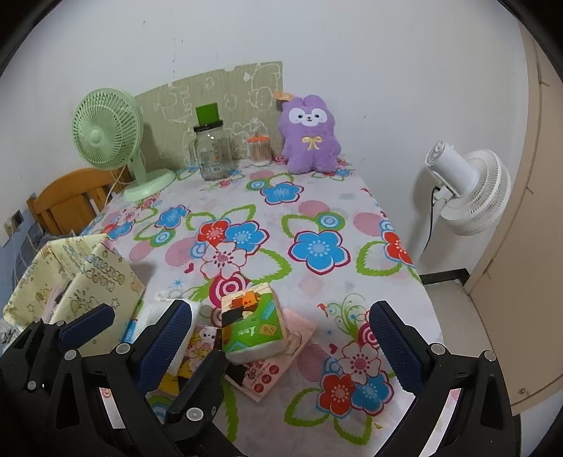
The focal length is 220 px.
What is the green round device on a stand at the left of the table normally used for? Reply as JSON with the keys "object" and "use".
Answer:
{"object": "fan", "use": "blowing air to keep people cool"}
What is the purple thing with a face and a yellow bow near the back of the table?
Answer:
It is a plush toy.
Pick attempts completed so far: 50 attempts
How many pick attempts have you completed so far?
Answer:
I have completed 50 pick attempts so far.
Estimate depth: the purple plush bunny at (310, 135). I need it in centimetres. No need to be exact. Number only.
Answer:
44
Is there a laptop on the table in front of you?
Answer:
No, there isn't.
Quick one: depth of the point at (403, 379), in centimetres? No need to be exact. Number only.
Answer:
6
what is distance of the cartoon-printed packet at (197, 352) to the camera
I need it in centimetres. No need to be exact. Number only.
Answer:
16
